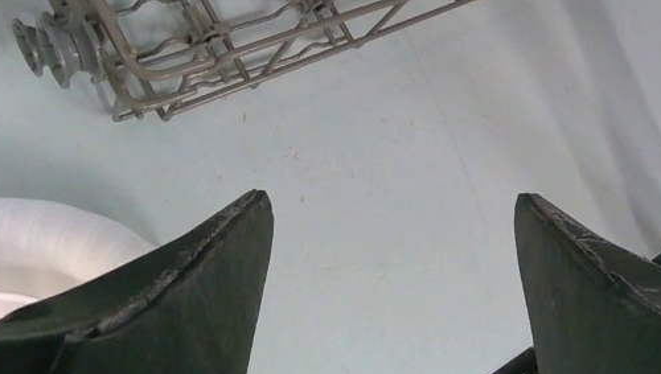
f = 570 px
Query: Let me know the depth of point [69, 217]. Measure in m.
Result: Approximately 0.276 meters.
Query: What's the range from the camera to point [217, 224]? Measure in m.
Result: Its depth is about 0.122 meters.
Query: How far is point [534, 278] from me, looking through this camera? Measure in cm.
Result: Point [534, 278] sits about 12.4 centimeters away.
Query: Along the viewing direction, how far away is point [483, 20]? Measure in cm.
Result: Depth: 47.3 centimeters.
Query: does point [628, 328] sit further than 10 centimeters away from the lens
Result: No.
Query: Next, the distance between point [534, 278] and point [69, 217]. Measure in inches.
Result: About 8.8 inches.
